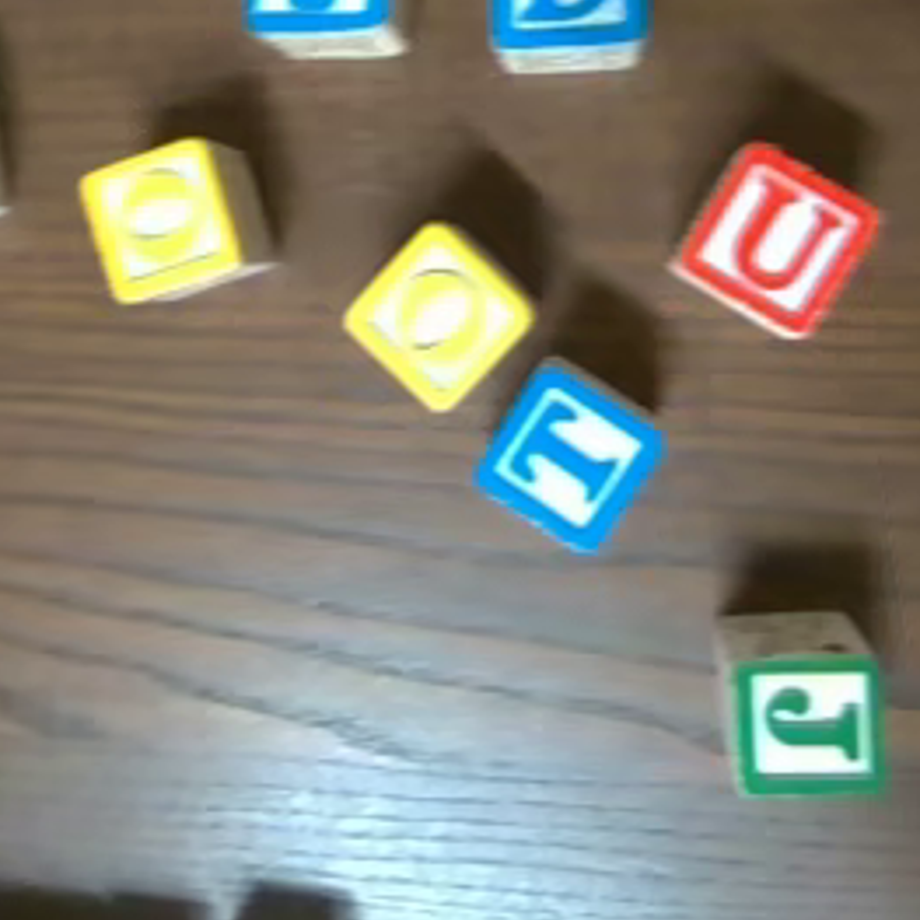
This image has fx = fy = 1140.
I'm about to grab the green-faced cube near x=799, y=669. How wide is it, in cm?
Around 3.1 cm, I'd say.

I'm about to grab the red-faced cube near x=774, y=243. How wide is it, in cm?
Around 3.2 cm, I'd say.

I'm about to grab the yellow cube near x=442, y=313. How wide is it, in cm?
Around 3.2 cm, I'd say.

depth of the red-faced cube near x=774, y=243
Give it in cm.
The camera is 22.8 cm from the red-faced cube near x=774, y=243.

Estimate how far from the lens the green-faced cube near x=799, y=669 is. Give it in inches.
Somewhere near 9.3 in.

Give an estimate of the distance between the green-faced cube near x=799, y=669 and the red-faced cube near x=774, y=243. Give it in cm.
8.9 cm or so.

